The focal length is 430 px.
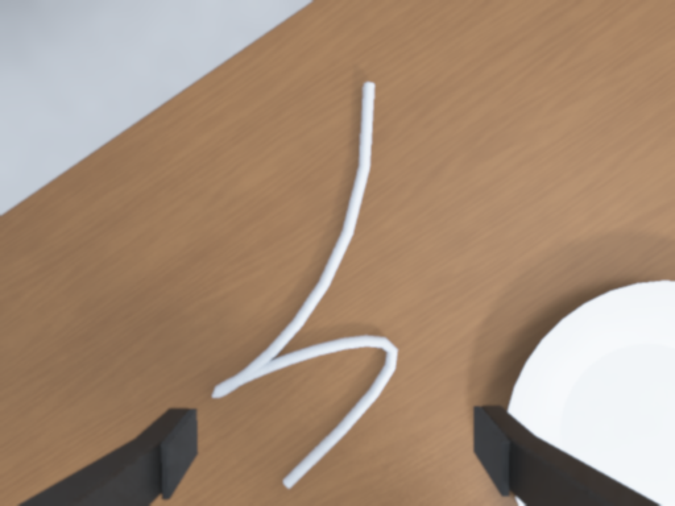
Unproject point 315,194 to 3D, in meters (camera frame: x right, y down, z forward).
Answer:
(-0.014, -0.037, 0.276)

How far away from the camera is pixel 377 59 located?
0.272m

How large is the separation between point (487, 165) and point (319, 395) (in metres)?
0.185

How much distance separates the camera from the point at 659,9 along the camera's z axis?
0.275 metres

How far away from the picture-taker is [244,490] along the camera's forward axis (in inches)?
11.25

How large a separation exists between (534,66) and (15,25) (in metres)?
1.333

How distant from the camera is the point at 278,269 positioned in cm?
27.8

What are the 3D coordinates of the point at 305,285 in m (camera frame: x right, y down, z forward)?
(-0.021, 0.021, 0.279)

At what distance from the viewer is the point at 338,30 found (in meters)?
0.271

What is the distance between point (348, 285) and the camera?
0.280 meters

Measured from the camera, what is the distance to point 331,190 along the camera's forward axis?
0.276 metres

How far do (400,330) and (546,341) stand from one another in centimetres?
9.0

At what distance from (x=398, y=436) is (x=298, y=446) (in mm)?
66

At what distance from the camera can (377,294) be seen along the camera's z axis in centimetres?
28.1
